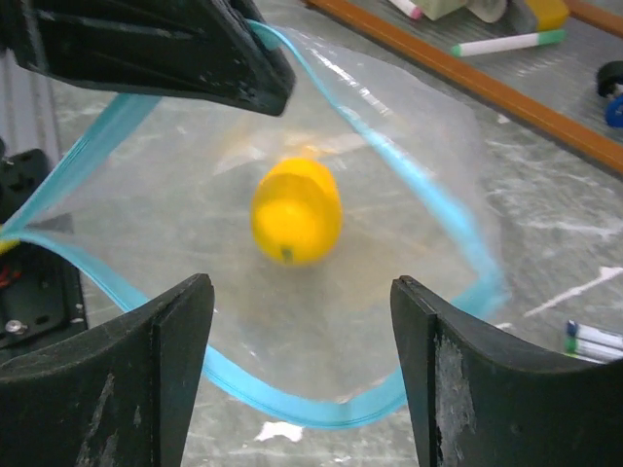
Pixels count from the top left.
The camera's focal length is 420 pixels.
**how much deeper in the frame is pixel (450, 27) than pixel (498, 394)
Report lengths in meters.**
about 0.417 m

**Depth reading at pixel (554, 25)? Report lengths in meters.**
about 0.444 m

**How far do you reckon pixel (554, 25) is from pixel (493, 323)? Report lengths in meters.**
about 0.335 m

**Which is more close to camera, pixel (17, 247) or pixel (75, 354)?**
pixel (75, 354)

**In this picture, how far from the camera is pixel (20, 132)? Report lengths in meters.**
about 0.451 m

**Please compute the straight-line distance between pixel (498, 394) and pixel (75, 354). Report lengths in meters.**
about 0.073 m

